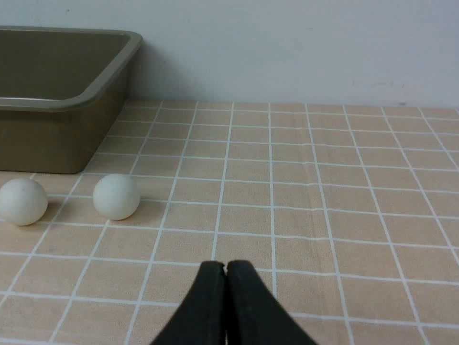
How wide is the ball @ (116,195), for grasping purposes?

The span of the ball @ (116,195) from edge to edge is 0.040 m.

